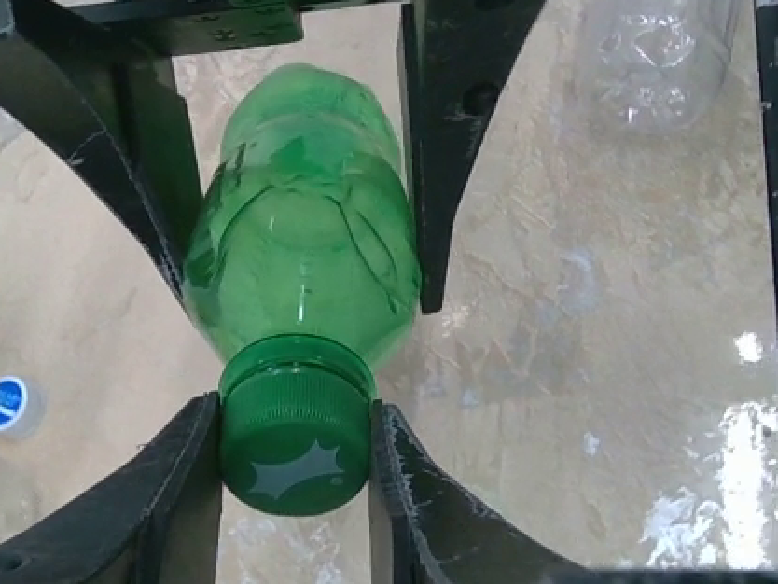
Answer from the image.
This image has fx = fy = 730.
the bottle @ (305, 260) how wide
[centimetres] A gripper closing on the bottle @ (305, 260) needs an opening of about 5.7 centimetres.
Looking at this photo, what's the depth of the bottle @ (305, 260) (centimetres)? From where the picture was taken, the bottle @ (305, 260) is about 16.1 centimetres away.
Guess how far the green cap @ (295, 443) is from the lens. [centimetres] In camera coordinates, the green cap @ (295, 443) has a depth of 13.1 centimetres.
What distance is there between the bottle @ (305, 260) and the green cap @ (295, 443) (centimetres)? The segment joining the bottle @ (305, 260) and the green cap @ (295, 443) has a length of 4.6 centimetres.
